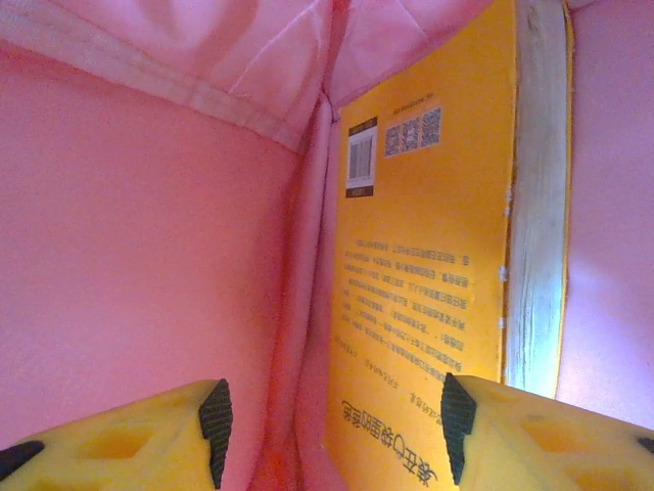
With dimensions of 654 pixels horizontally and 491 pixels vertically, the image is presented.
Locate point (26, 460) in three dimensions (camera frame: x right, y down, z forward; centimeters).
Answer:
(-4.4, 3.1, 5.8)

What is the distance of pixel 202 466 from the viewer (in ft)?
0.230

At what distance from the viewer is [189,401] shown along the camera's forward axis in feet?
0.239

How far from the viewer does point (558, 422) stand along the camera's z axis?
6.6 centimetres

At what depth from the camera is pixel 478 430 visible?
72 millimetres

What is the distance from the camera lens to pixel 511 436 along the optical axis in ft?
0.208

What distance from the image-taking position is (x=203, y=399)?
7.3 centimetres

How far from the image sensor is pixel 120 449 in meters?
0.065

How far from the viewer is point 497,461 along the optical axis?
0.066 m

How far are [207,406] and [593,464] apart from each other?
61 mm

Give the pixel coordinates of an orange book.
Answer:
[429, 277]

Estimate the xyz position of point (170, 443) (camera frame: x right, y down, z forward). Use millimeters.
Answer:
(-24, 29, 60)
